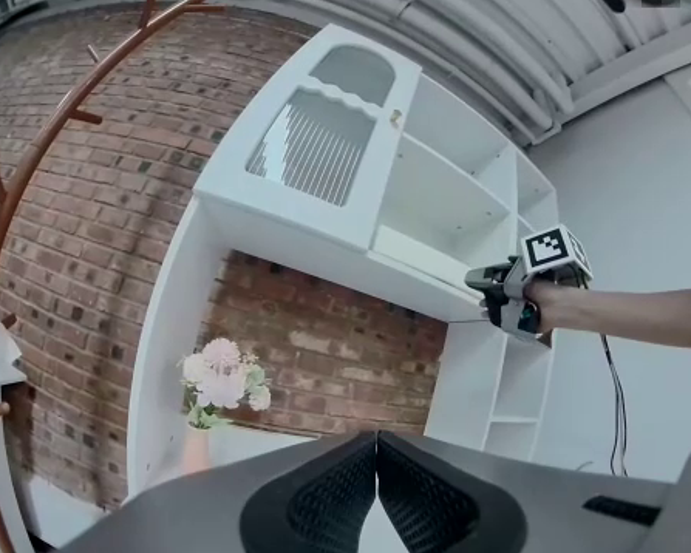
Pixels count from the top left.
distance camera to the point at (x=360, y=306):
29.1 inches
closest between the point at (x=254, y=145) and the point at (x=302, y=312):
the point at (x=254, y=145)
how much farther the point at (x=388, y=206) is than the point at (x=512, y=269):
18.6 inches
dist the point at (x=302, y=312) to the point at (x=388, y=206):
17.3 inches
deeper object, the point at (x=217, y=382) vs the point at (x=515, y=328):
the point at (x=217, y=382)
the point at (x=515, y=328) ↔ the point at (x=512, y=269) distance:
3.3 inches
